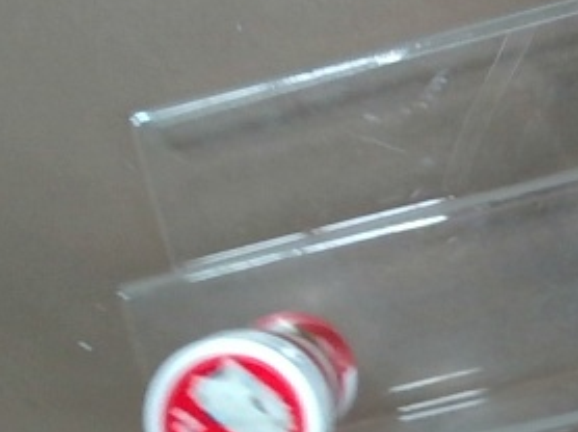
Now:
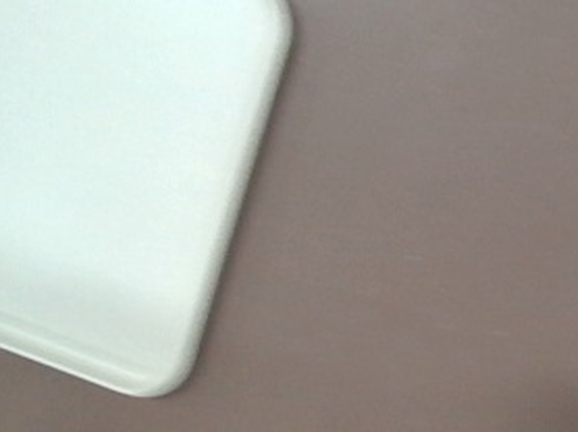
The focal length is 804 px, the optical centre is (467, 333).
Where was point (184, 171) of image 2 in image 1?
out of view
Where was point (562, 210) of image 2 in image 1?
[50, 23]
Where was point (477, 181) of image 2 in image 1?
out of view
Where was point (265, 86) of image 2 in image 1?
out of view
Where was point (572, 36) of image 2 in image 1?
out of view
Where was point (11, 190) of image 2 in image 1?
out of view
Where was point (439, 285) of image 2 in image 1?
out of view
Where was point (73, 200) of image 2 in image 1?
out of view
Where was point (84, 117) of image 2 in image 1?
out of view
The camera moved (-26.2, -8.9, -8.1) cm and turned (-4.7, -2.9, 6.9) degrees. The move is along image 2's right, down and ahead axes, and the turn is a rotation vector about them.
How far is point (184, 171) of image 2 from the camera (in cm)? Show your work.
Same point in image 1: out of view, so can't triangulate
Depth by eye: about 47.7 cm
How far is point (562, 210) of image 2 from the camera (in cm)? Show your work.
Same point in image 1: (50, 23)
Lens distortion: small
Without the rotation = (50, 23) rotated by (4.7, 2.9, -6.9) degrees = (50, 5)
Parallax in x = 50 - 562 = -512 px
Pixels from centre = 50 - 467 = -417 px
Depth = (focal length * move right - pixels from centre * move ahead) / parallax = (804 * (-26.2) - (-417) * (-8.1)) / (-512) = (-21064.8 - 3377.7) / (-512) = -24442.5 / (-512) = 47.7 cm
